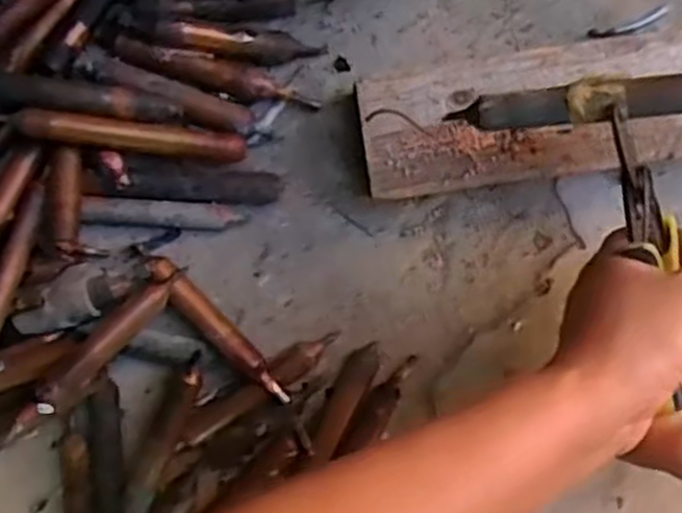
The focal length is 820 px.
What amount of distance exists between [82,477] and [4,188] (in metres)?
0.18

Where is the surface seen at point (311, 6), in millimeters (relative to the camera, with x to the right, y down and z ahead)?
(-18, -155, 508)

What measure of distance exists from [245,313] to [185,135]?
0.394 feet

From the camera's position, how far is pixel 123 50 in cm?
49.9

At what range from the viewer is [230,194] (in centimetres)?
50.0

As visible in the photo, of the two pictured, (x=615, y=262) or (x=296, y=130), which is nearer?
(x=615, y=262)

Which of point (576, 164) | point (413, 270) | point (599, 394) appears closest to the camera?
point (599, 394)

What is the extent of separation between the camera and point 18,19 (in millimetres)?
477

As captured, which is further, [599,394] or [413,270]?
[413,270]

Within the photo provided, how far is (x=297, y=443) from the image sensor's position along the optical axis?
50.6 centimetres

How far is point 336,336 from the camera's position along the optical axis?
1.679ft

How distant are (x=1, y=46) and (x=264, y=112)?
0.16 metres

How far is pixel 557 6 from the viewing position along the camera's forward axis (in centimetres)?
51.1

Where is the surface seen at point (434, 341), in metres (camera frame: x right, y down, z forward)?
(0.059, 0.053, 0.515)

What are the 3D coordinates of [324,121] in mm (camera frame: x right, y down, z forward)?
(-11, -84, 509)

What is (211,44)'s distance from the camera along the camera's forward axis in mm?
489

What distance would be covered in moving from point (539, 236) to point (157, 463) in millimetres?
277

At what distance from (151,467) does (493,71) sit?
312mm

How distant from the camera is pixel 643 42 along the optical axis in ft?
1.50

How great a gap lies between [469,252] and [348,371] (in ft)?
0.35

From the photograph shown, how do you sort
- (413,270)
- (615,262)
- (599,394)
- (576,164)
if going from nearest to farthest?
(599,394), (615,262), (576,164), (413,270)

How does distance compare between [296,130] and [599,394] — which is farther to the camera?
[296,130]

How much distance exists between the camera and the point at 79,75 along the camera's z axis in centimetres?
49.6
